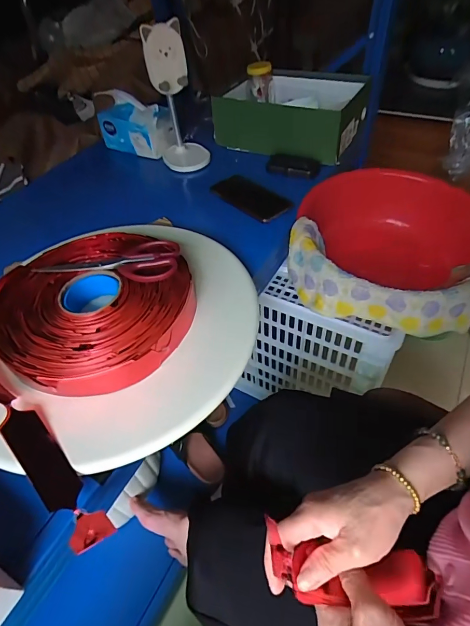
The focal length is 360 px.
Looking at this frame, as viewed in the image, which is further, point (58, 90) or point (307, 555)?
point (58, 90)

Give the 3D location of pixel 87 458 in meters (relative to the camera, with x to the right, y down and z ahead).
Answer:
(-0.150, 0.148, 0.367)

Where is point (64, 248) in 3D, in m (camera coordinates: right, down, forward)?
(-0.259, -0.098, 0.548)

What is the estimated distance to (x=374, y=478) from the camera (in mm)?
305

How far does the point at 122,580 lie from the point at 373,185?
0.950 meters

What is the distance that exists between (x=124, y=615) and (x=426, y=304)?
83.5 centimetres

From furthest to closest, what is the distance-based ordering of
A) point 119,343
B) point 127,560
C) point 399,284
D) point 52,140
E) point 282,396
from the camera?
1. point 52,140
2. point 127,560
3. point 399,284
4. point 282,396
5. point 119,343

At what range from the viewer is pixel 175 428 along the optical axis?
0.384 m

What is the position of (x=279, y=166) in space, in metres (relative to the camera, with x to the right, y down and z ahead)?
(0.095, -0.311, 0.769)

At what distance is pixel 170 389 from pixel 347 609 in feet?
0.819

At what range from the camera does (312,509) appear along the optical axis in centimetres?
29.3

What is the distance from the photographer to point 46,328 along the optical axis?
1.434 feet

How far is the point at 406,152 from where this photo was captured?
1306 millimetres

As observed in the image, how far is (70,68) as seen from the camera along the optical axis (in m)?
1.235

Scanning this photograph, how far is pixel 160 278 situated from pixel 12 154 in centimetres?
108.8

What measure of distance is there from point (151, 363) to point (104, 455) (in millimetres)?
112

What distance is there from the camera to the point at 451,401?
1226 mm

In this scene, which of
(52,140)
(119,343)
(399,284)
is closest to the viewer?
(119,343)

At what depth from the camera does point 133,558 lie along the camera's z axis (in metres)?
0.786

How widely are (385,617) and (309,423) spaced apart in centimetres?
27.3

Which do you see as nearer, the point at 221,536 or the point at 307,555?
the point at 307,555

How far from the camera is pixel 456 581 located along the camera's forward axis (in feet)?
0.856

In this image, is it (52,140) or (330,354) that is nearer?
(330,354)
